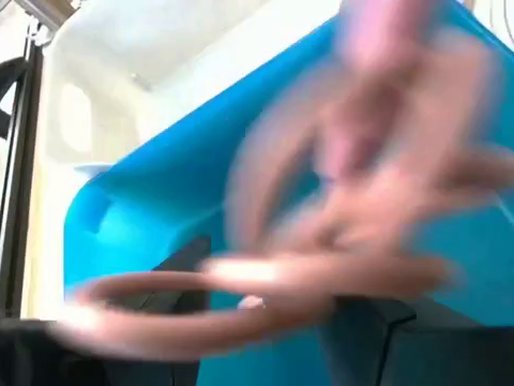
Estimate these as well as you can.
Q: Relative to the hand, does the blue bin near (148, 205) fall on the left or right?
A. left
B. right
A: A
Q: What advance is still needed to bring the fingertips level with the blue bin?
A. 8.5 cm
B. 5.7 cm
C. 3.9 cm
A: A
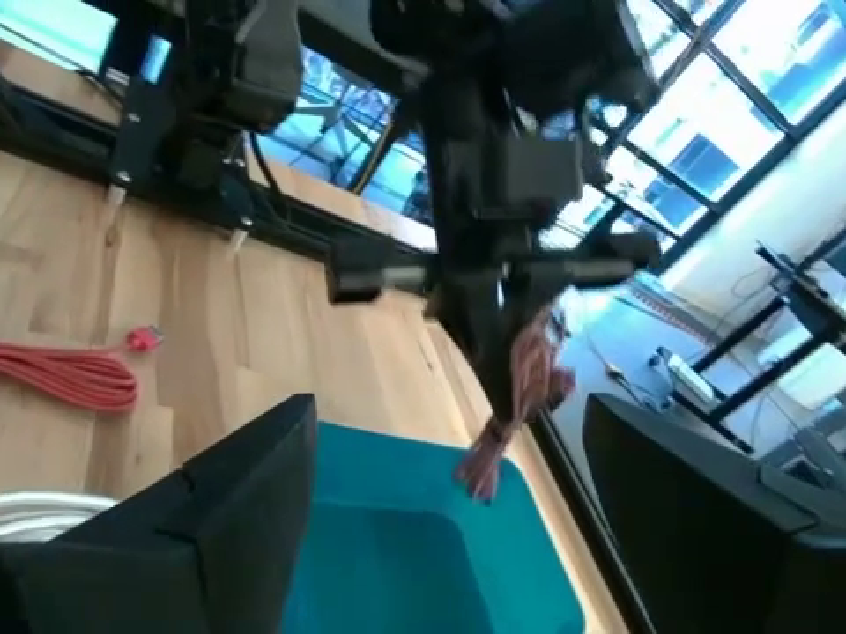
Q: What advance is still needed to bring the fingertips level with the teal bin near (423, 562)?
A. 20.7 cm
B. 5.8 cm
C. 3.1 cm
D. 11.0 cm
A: A
